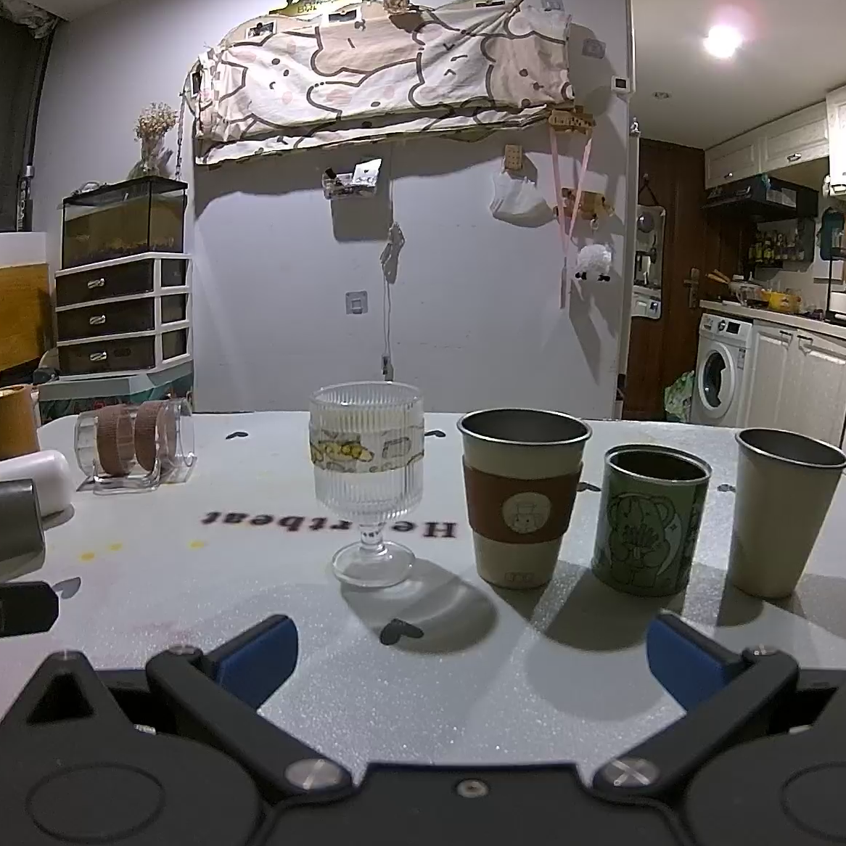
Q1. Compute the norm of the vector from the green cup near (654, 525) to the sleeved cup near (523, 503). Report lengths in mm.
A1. Approximately 86 millimeters.

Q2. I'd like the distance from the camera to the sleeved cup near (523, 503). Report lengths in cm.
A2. About 32.1 centimeters from the camera.

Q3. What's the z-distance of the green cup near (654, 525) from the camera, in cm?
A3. 32.7 centimeters or so.

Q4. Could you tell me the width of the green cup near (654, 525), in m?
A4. Around 0.068 meters across.

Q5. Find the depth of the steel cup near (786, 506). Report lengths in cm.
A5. Approximately 30.7 centimeters.

